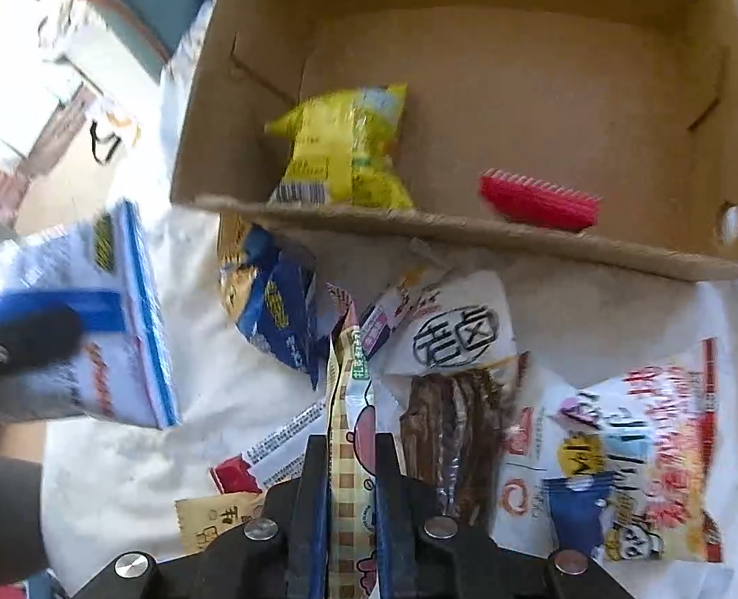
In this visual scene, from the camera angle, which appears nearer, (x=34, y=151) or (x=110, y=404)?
(x=110, y=404)

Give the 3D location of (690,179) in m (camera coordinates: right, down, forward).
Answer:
(0.191, -0.076, 0.192)

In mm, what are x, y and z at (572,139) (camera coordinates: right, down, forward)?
(123, -99, 224)

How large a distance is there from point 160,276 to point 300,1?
0.237m

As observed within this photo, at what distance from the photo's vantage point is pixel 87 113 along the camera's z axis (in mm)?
1713

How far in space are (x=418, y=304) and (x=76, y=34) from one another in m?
0.939

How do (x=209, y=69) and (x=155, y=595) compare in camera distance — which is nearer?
(x=155, y=595)

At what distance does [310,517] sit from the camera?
0.259 ft

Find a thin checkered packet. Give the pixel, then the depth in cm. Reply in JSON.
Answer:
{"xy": [350, 467], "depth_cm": 9.8}

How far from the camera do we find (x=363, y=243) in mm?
244

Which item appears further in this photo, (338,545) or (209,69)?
(209,69)

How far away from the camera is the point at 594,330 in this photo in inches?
7.64

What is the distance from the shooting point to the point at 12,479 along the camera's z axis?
0.234 metres

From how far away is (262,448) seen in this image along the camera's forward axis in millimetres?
201

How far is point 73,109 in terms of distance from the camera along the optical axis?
1.864 metres

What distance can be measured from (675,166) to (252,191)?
0.866 feet

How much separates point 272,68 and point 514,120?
163 mm

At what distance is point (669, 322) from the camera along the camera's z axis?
181 mm
